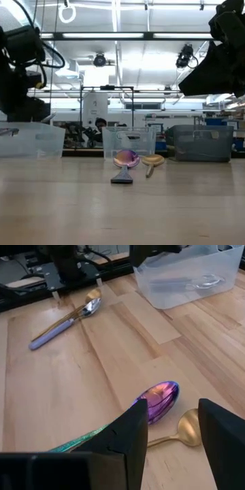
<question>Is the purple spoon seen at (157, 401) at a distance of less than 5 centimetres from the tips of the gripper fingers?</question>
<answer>No.</answer>
